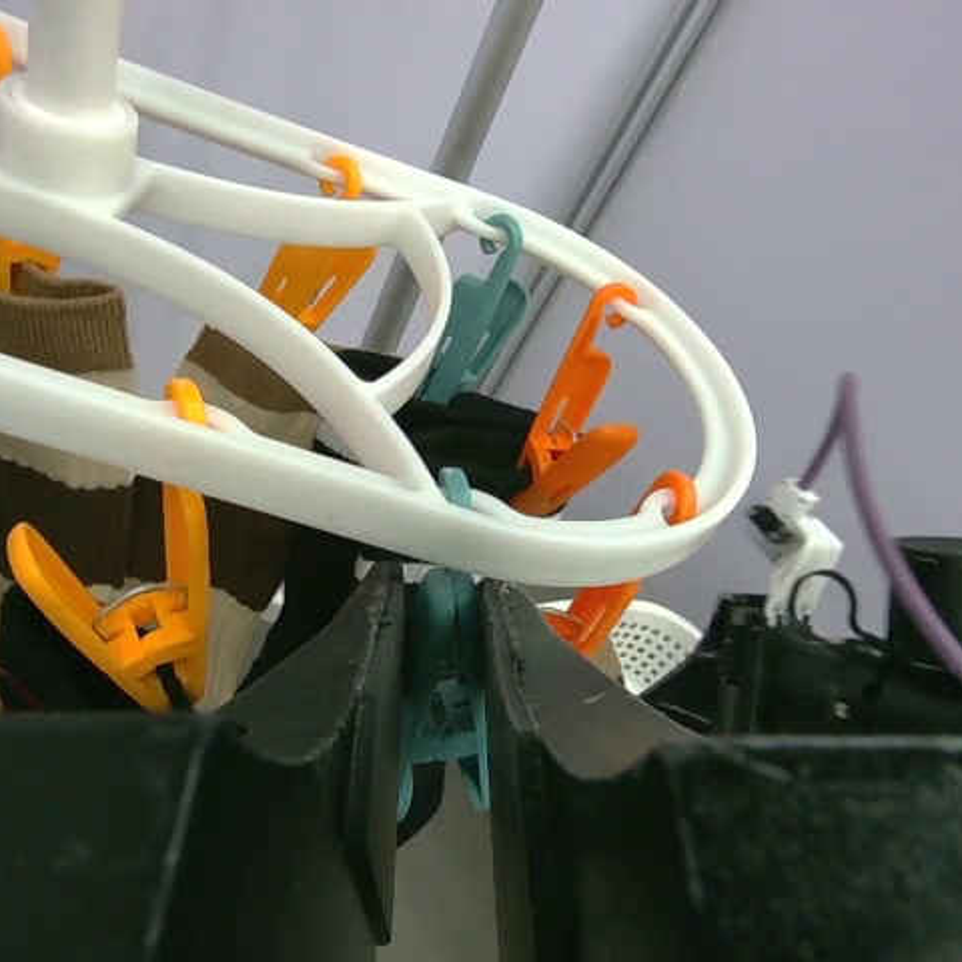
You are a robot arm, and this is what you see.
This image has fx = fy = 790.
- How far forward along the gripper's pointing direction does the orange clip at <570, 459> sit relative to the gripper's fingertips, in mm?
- 52 millimeters
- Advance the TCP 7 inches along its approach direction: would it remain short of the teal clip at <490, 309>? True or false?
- False
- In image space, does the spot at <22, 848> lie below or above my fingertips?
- Below
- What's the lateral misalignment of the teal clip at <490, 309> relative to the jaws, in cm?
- 1.2 centimeters to the right
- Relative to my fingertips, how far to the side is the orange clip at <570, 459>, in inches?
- 1.3 inches to the right
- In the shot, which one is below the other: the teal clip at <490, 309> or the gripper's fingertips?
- The gripper's fingertips
